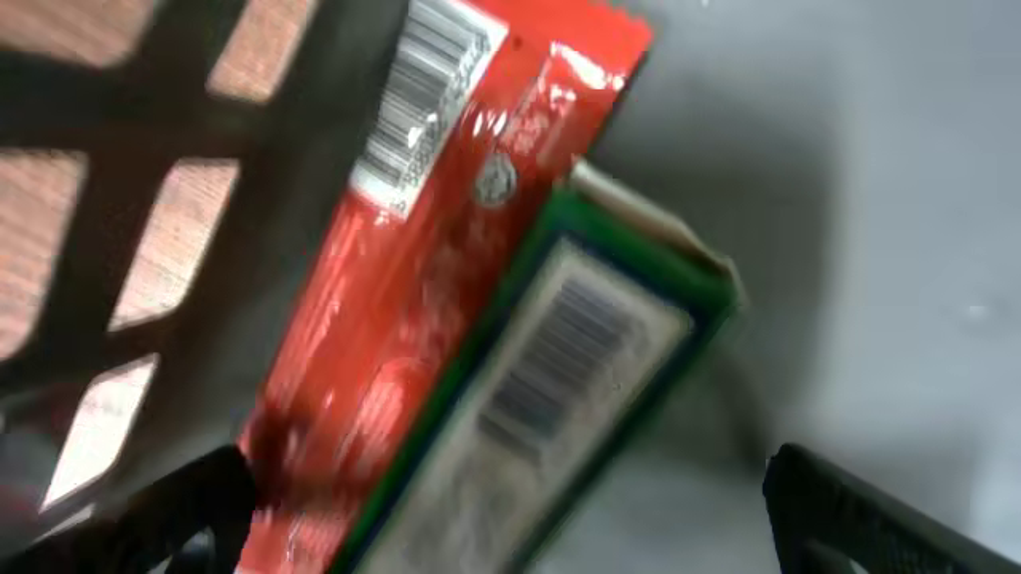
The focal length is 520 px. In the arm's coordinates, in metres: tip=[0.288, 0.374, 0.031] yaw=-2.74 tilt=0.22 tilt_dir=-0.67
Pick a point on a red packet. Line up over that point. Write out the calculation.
Red packet: pixel (433, 271)
Going straight down, the gripper lands at: (511, 441)
Gap right in the image ≈ -0.014 m
Gap up in the image ≈ 0.036 m
Image right, in the arm's axes = (cos(yaw), sin(yaw)) = (cos(-2.74), sin(-2.74)) = (-0.920, -0.391)
Image up, in the arm's axes = (-sin(yaw), cos(yaw)) = (0.391, -0.920)
Move = gap right · image right + gap up · image up = -0.014 · (-0.920, -0.391) + 0.036 · (0.391, -0.920) = (0.027, -0.028) m
Goal = tip + move = (0.288, 0.374) + (0.027, -0.028) = (0.315, 0.346) m
Length of the move = √(0.027² + (-0.028)²) = 0.039 m
Already lined up (within 0.02 m)? 0.039 ≥ 0.02, so no
